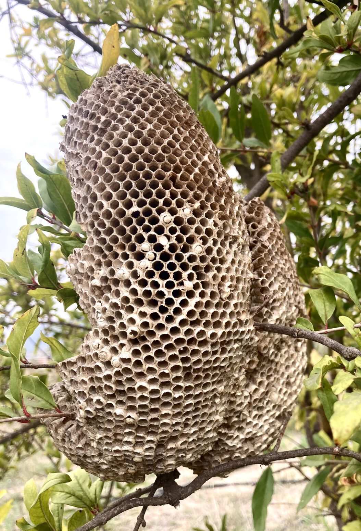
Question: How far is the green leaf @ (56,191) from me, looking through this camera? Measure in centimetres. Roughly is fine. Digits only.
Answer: 26

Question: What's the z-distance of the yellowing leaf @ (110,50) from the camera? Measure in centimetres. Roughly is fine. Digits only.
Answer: 24

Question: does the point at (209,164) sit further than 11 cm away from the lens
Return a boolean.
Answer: true

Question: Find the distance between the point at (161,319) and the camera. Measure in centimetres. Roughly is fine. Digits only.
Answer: 21

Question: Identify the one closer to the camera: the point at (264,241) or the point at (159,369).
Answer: point at (159,369)

